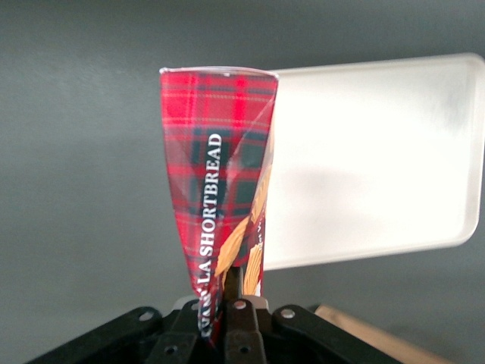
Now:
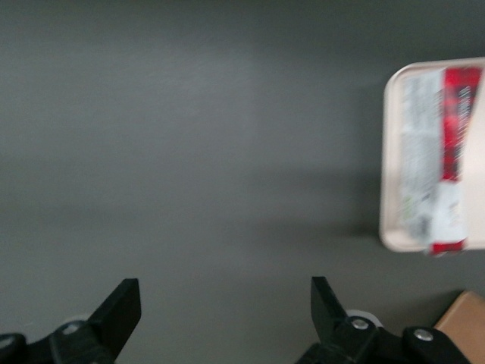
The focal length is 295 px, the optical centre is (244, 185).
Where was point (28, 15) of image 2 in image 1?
out of view
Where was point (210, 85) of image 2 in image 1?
[7, 97]
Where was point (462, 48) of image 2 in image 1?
[282, 58]
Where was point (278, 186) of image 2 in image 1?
[107, 210]
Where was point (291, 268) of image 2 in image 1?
[135, 300]
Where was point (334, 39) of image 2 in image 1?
[147, 46]
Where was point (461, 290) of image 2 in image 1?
[317, 305]
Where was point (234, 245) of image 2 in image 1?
[65, 280]
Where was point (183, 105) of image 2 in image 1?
out of view
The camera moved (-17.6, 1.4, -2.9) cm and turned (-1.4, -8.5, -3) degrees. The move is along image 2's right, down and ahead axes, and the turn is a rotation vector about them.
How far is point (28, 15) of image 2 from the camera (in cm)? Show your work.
Same point in image 1: out of view, so can't triangulate
Depth by eye ~ 41.0 cm
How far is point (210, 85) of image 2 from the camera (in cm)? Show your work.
Same point in image 1: (7, 97)
Lens distortion: small
With the camera's turn undone = (7, 97) rotated by (1.4, 8.5, 3) degrees = (75, 88)
Disparity in x = 75 - 210 = -135 px
Pixels from centre = 75 - 244 = -169 px
Depth = (focal length * move right - pixels from centre * move ahead) / disparity = (295 * (-17.6) - (-169) * (-2.9)) / (-135) = (-5192 - 490.1) / (-135) = -5682.1 / (-135) = 42.1 cm
